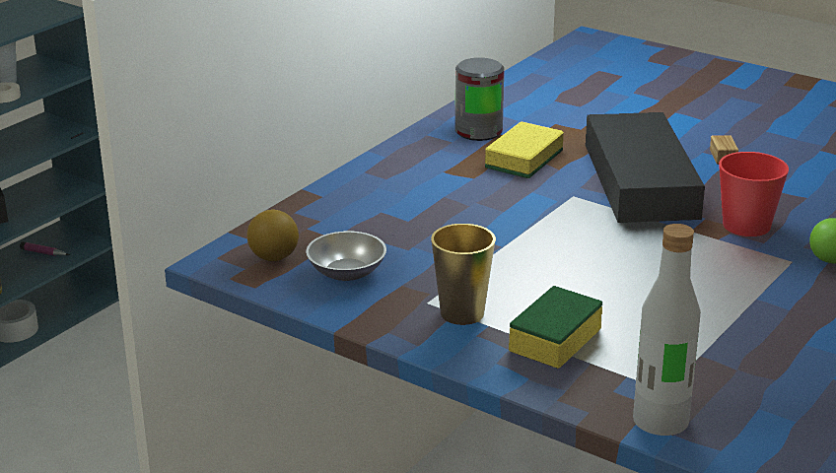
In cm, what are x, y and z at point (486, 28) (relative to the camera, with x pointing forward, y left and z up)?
(245.1, -11.9, 36.2)

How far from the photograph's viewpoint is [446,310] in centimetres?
169.2

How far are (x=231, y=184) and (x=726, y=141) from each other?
0.732 meters

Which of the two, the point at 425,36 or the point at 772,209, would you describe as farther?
the point at 425,36

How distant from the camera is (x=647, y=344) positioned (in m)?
1.459

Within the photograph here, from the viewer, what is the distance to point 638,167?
195.6 centimetres

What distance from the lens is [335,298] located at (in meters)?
1.751

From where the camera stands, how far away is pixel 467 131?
215.4cm

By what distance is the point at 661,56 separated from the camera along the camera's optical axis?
2.467 m

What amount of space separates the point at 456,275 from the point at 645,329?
277mm

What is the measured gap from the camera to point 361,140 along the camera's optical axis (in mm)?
2225

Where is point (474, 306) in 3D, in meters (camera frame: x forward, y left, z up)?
(1.682, -0.068, -0.084)

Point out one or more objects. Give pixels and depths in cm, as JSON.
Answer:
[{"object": "bottle", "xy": [668, 340], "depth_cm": 144.1}, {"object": "cup", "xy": [462, 271], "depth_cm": 164.8}]

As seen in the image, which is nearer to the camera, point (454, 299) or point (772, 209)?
point (454, 299)

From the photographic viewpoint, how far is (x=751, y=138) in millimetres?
2163

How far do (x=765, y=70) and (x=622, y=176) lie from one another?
0.607 metres

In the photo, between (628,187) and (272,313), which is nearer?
(272,313)

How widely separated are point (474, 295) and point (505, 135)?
485mm
